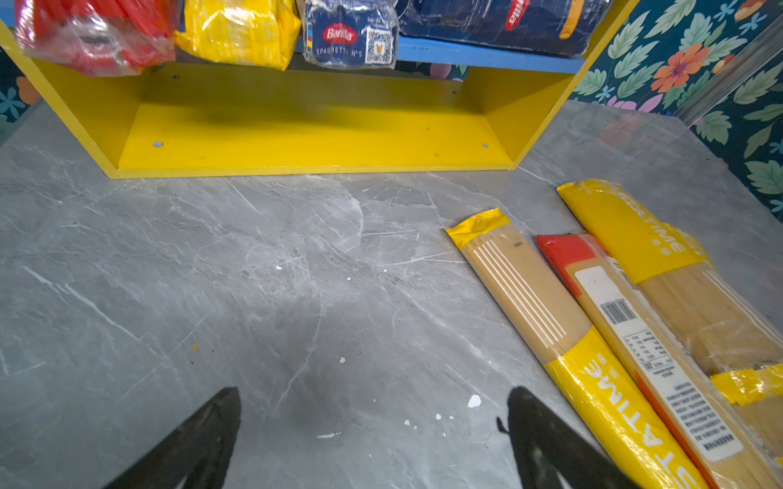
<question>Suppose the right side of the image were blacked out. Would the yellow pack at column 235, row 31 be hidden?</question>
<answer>No.</answer>
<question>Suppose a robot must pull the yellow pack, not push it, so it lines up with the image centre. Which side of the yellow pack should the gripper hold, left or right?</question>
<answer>Right.</answer>
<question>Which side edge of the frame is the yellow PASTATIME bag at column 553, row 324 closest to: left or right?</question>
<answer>Right.</answer>
